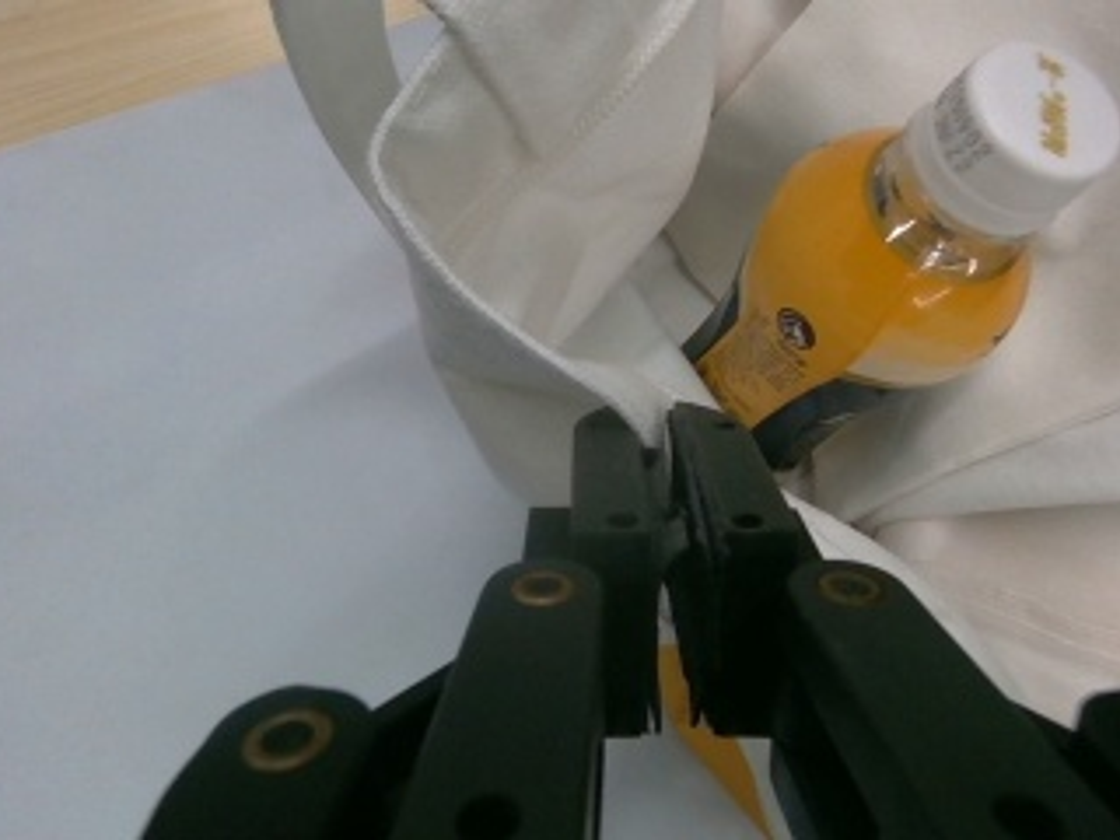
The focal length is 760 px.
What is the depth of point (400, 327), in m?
0.273
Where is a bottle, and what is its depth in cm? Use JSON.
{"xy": [873, 306], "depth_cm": 15.3}
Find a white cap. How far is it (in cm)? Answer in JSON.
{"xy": [1016, 134], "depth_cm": 12.5}
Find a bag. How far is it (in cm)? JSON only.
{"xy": [1079, 491], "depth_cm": 20.9}
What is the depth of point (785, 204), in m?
0.165
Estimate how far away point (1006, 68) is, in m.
0.130
